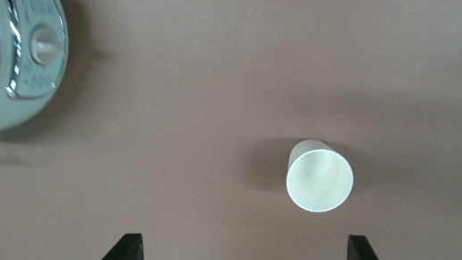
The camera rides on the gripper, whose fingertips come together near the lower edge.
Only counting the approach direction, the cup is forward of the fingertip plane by 24 centimeters.
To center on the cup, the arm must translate right.
